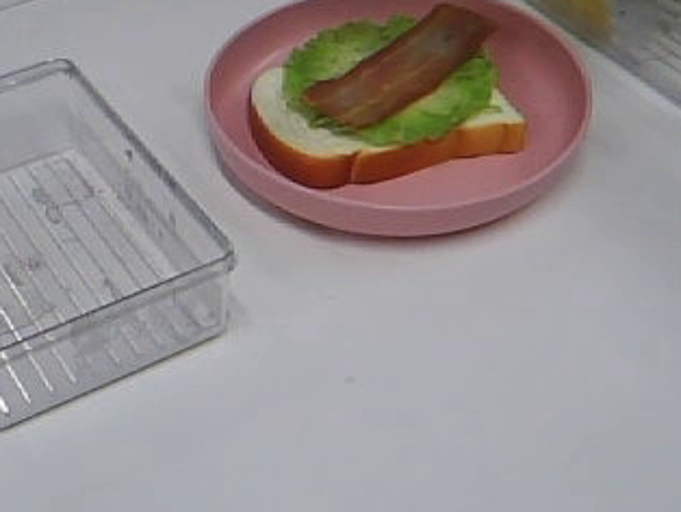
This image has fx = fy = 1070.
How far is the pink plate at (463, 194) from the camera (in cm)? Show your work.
Actual span ≈ 20.5 cm
Opposite edges: (209, 110), (588, 110)
Apparent span = 588 − 209 = 379 px
Depth = focal length × actual span ÷ apparent span = 1070 × 20.5 ÷ 379 = 57.9 cm
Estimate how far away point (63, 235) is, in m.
0.555
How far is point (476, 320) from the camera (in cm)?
50.8
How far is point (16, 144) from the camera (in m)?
0.587
